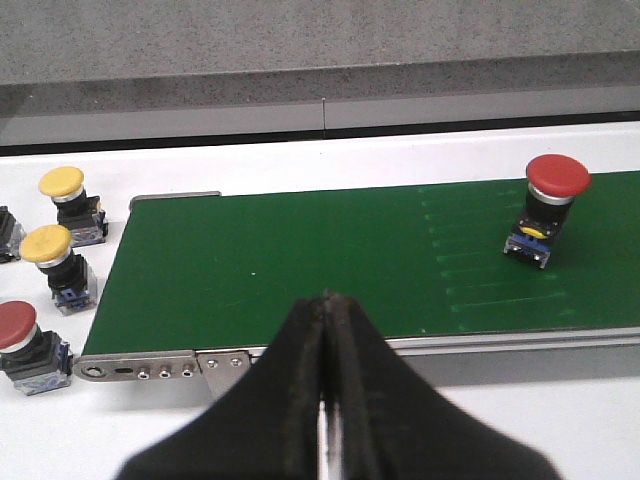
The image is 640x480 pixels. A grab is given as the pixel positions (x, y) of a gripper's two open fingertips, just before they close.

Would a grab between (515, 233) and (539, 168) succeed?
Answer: Yes

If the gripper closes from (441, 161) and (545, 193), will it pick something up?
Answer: No

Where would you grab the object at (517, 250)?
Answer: [[501, 191], [593, 219]]

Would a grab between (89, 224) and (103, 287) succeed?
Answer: No

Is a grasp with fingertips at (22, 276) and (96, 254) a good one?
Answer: Yes

